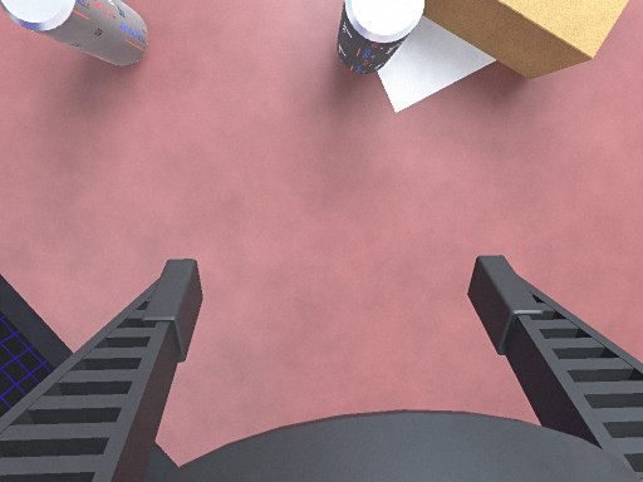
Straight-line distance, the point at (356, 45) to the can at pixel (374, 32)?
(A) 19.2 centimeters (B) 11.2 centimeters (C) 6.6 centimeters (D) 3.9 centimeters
(D)

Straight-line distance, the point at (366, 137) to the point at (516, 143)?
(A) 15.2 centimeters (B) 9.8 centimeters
(A)

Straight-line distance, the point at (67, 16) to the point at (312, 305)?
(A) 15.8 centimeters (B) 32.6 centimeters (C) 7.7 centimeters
(B)

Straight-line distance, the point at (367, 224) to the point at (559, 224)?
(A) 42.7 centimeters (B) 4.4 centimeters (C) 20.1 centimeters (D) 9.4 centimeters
(C)

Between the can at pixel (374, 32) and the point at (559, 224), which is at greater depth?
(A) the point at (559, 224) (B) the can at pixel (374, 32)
(A)

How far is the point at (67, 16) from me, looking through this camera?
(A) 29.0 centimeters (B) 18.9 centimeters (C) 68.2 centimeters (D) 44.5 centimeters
(A)

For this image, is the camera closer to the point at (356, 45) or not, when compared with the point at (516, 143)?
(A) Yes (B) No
(A)

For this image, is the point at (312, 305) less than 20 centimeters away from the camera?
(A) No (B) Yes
(A)

